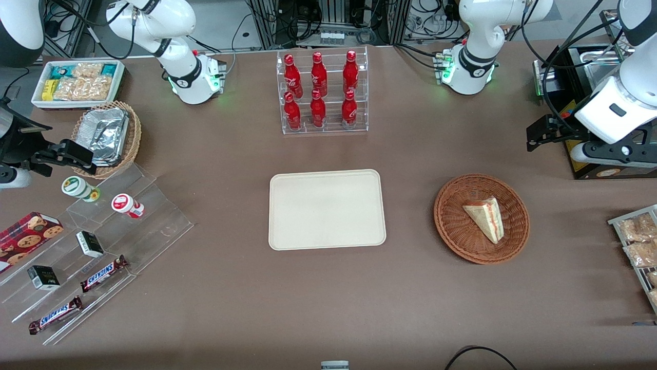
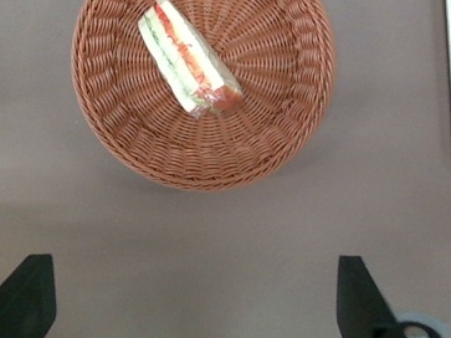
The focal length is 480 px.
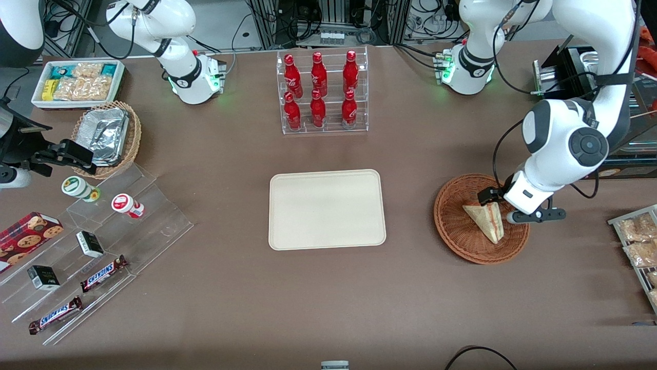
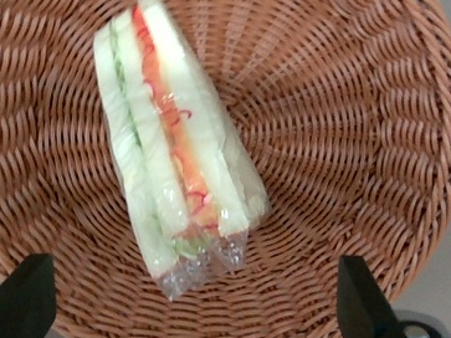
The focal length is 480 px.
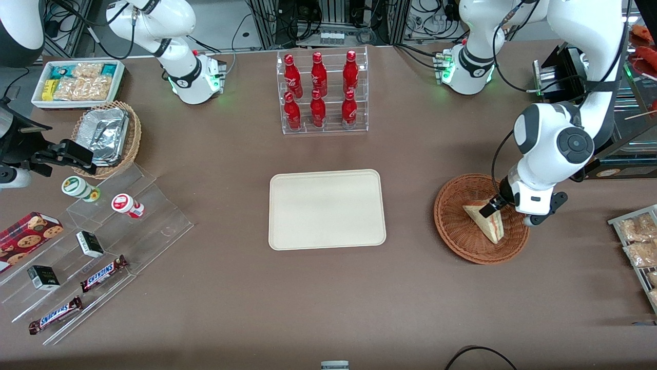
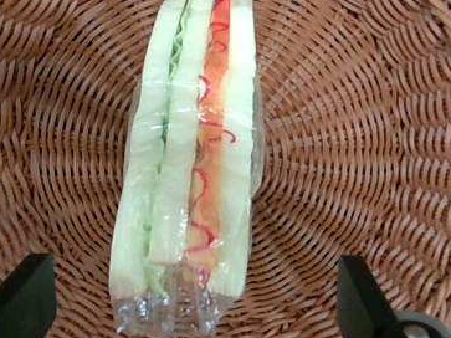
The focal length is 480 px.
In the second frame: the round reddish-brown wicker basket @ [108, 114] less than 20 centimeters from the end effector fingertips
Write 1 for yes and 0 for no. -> 0
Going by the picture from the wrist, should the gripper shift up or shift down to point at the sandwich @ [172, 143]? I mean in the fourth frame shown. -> up
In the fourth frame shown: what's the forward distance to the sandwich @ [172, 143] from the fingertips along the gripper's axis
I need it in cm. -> roughly 6.3 centimeters
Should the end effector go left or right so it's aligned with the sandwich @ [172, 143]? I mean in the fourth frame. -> left
